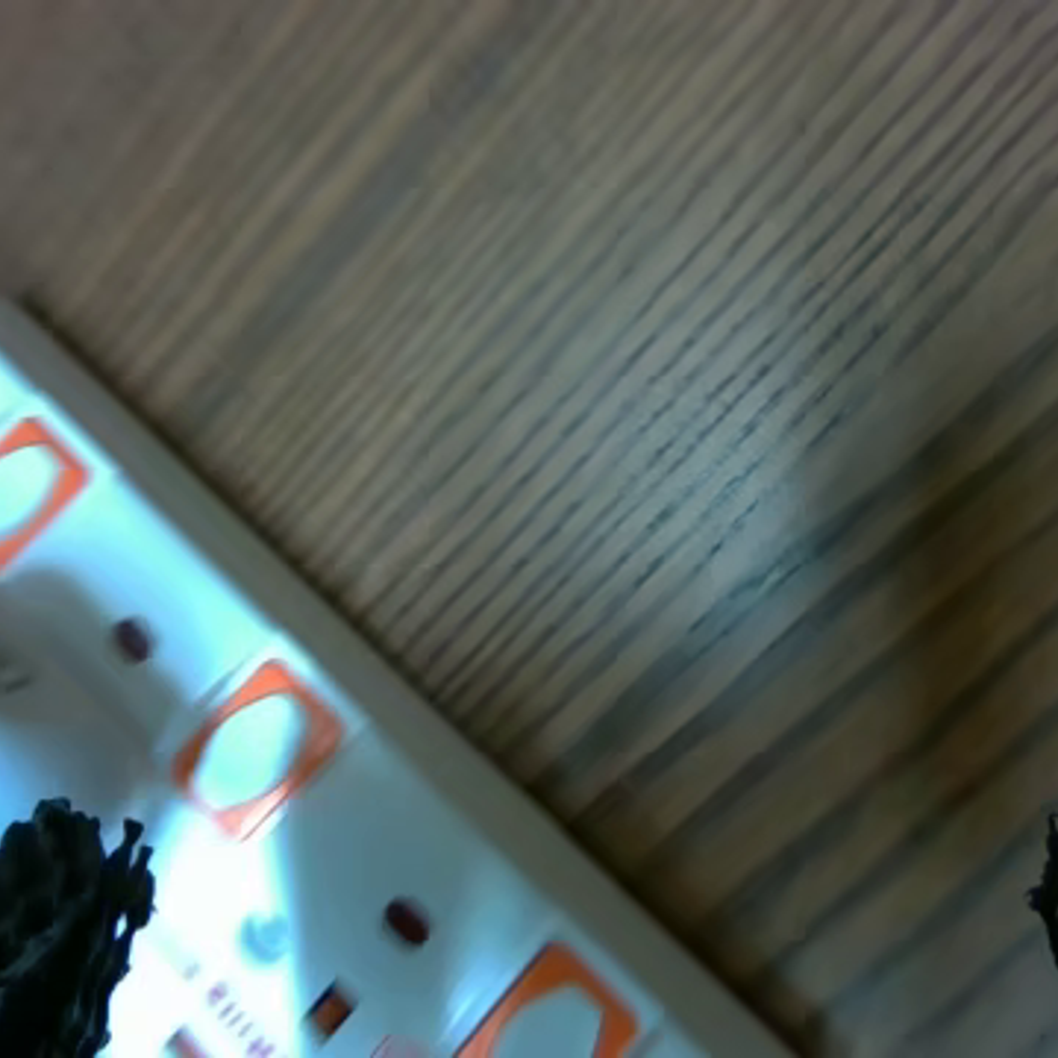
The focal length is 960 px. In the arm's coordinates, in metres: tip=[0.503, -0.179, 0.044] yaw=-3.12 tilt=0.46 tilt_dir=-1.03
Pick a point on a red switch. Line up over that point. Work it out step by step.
Red switch: pixel (254, 733)
Spot straight below the gripper: (683, 756)
Gap right in the image ≈ -0.056 m
Gap up in the image ≈ 0.005 m
Image right, in the arm's axes = (cos(yaw), sin(yaw)) = (cos(-3.12), sin(-3.12)) = (-1.000, -0.022)
Image up, in the arm's axes = (-sin(yaw), cos(yaw)) = (0.022, -1.000)
Move = gap right · image right + gap up · image up = -0.056 · (-1.000, -0.022) + 0.005 · (0.022, -1.000) = (0.056, -0.004) m
Goal = tip + move = (0.503, -0.179) + (0.056, -0.004) = (0.559, -0.183) m
Distance to move = √(0.056² + (-0.004)²) = 0.056 m
Lined up before the move (within 0.02 m)? 0.056 ≥ 0.02, so no
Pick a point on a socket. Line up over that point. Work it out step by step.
Socket: pixel (119, 677)
Spot straight below the gripper: (683, 756)
Gap right in the image ≈ -0.076 m
Gap up in the image ≈ 0.012 m
Image right, in the arm's axes = (cos(yaw), sin(yaw)) = (cos(-3.12), sin(-3.12)) = (-1.000, -0.022)
Image up, in the arm's axes = (-sin(yaw), cos(yaw)) = (0.022, -1.000)
Move = gap right · image right + gap up · image up = -0.076 · (-1.000, -0.022) + 0.012 · (0.022, -1.000) = (0.076, -0.010) m
Goal = tip + move = (0.503, -0.179) + (0.076, -0.010) = (0.579, -0.189) m
Distance to move = √(0.076² + (-0.010)²) = 0.077 m
Lined up before the move (within 0.02 m)? 0.077 ≥ 0.02, so no
